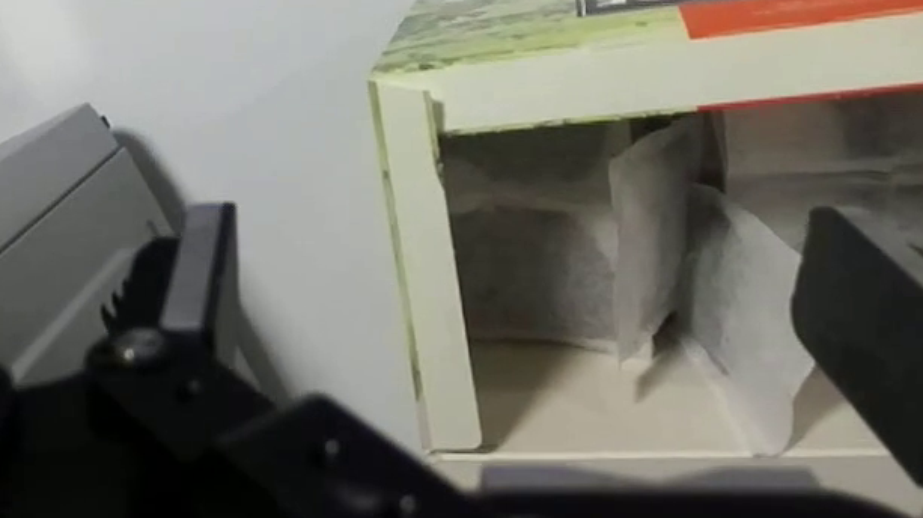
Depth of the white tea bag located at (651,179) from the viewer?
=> Roughly 35.9 cm.
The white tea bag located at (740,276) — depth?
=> Roughly 37.9 cm.
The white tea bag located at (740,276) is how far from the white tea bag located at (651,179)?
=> Roughly 5.4 cm.
